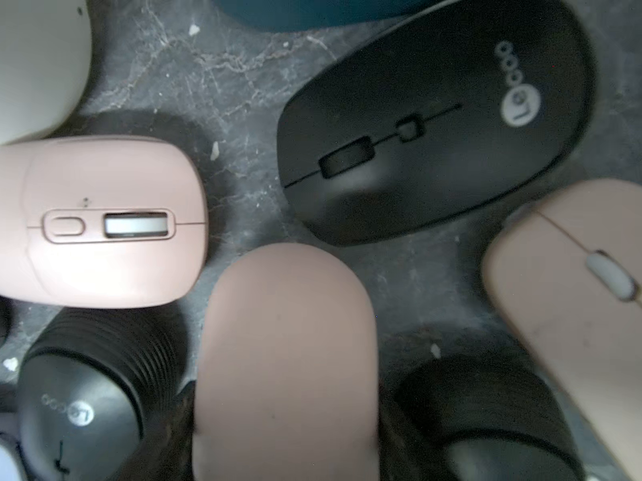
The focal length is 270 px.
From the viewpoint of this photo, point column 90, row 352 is 0.088 m away.
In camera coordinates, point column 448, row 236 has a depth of 0.113 m.
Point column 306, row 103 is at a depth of 0.089 m.
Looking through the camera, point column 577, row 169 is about 0.110 m away.
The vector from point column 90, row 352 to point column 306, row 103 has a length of 0.112 m.
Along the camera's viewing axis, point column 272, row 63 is 0.104 m out.
